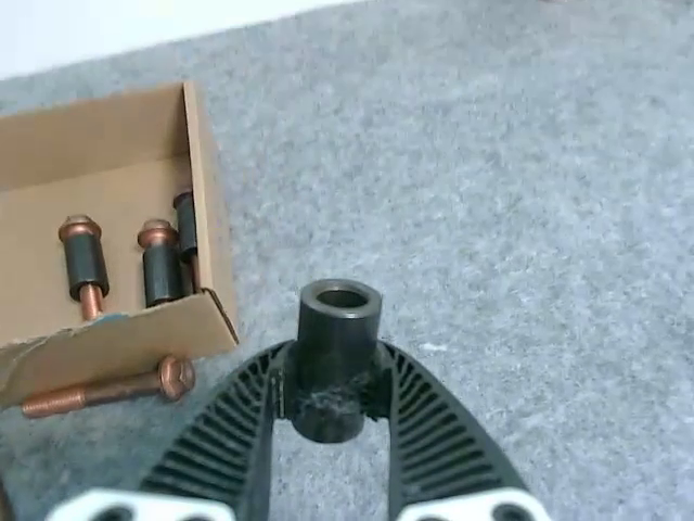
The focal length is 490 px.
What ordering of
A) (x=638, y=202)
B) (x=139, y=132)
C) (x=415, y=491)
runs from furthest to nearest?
(x=139, y=132) > (x=638, y=202) > (x=415, y=491)

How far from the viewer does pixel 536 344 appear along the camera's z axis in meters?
0.23

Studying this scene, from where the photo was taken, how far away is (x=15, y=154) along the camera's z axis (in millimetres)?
296

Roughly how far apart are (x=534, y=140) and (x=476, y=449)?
0.893 feet

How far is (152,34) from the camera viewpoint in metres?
0.41

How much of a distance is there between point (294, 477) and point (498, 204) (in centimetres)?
18.3

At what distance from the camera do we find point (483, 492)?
0.259 feet

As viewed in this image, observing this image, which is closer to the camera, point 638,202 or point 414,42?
point 638,202

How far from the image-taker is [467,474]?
8.3cm

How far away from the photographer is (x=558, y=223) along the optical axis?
27.6 centimetres

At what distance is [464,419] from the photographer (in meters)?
0.09

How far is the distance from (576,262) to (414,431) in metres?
0.20

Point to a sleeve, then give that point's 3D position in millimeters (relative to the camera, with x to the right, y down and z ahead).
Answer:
[338,326], at (-4, 14, 102)

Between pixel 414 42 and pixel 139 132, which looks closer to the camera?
pixel 139 132

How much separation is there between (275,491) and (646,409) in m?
0.16

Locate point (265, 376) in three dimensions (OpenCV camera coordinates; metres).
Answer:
(-0.021, 0.025, 0.108)

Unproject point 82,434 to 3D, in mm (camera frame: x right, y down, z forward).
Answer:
(-123, 77, 217)

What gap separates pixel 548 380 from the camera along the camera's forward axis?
0.22 m
